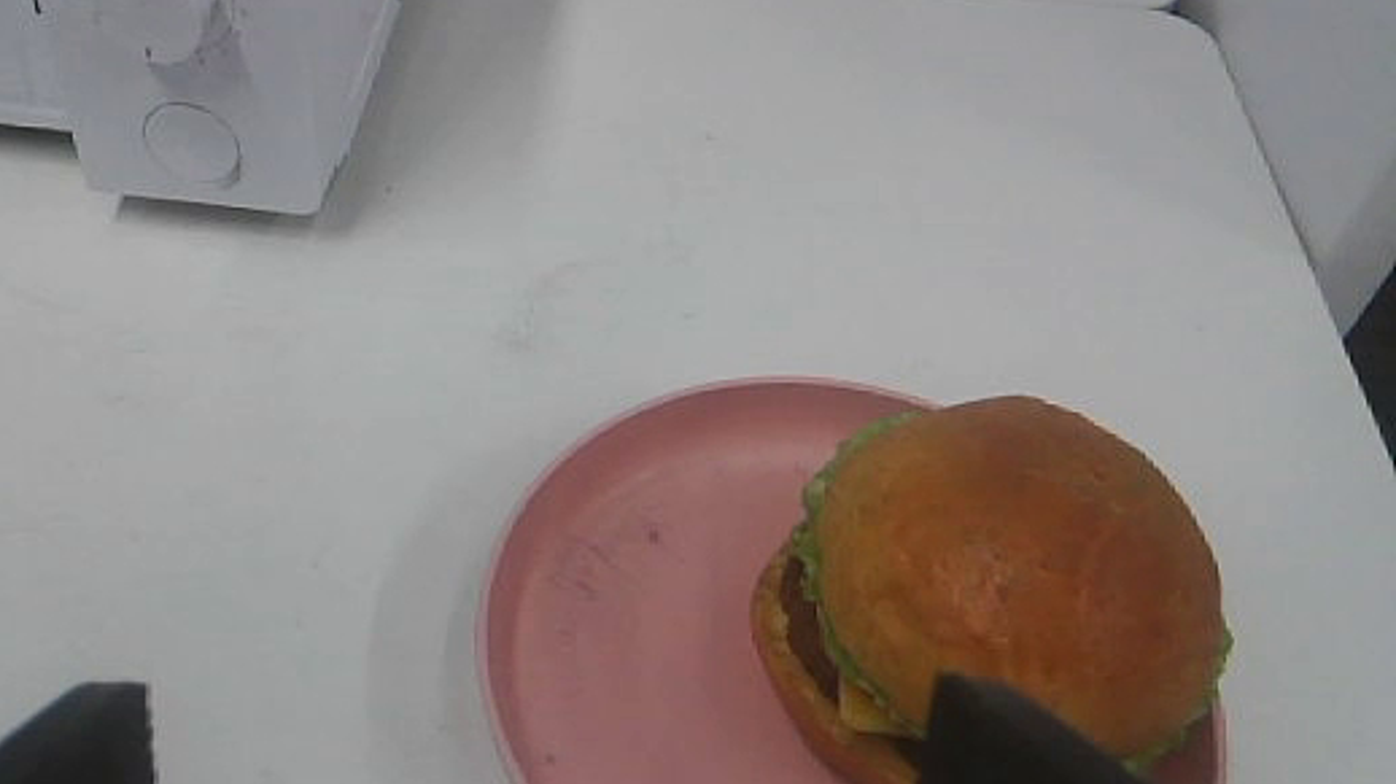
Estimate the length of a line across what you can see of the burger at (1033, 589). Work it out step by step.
Physical span ≈ 12.1 cm
Opposite edges: (758, 635), (1215, 560)
Span in the image = √((1215 - 758)² + (635 - 560)²) = 463 px
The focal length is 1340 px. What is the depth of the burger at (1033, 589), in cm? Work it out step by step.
Depth = focal length × physical span / span in the image = 1340 × 12.1 / 463 = 35.0 cm
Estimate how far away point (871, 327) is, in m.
0.518
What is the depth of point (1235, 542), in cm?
45.5
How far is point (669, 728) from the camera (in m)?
0.393
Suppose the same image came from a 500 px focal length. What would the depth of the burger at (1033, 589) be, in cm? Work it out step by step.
Depth = focal length × physical span / span in the image = 500 × 12.1 / 463 = 13.1 cm
